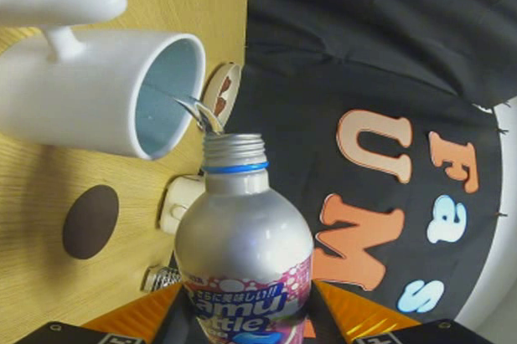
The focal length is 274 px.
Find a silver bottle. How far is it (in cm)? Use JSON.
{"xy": [244, 245], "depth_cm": 10.3}
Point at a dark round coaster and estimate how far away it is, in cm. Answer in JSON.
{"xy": [91, 221], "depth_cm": 26.0}
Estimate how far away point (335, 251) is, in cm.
79.4
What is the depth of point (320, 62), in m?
0.80
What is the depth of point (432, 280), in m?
0.77
